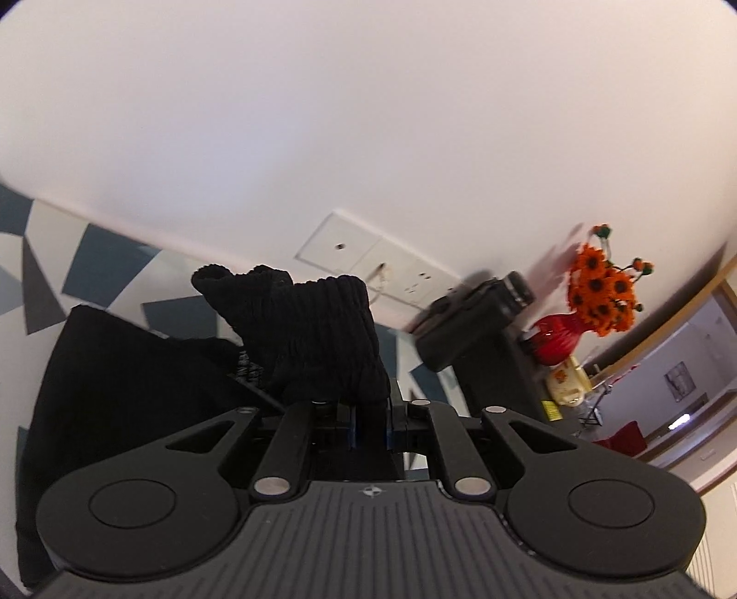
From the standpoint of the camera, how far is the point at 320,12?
0.249 m

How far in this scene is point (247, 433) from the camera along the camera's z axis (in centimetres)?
8.1

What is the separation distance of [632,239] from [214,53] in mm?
962

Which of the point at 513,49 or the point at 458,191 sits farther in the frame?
the point at 458,191

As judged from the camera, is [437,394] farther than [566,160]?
Yes

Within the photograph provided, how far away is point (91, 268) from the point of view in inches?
11.82

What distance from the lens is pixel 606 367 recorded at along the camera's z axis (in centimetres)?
133.9

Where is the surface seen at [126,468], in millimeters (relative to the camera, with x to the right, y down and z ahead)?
(-53, 36, 54)

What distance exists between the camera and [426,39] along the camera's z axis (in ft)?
0.973

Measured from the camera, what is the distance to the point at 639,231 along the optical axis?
0.696 m

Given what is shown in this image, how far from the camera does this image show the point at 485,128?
1.339ft

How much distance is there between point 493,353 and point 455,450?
0.675 metres

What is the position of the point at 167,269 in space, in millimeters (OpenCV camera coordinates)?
(-264, -45, 387)

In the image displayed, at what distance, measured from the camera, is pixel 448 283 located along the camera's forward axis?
2.106 ft

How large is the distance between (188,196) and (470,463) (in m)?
0.428

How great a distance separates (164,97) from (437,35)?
0.998 feet

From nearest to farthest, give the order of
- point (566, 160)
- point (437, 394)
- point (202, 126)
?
point (202, 126) → point (566, 160) → point (437, 394)

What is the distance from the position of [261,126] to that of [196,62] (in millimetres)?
111

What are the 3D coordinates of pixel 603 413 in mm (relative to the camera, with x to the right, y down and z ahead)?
(3337, 1587, 4034)

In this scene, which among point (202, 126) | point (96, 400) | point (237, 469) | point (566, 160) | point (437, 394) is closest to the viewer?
point (237, 469)

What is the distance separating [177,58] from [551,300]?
90.0cm

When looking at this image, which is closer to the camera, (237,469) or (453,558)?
(453,558)

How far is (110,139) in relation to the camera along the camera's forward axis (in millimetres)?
273
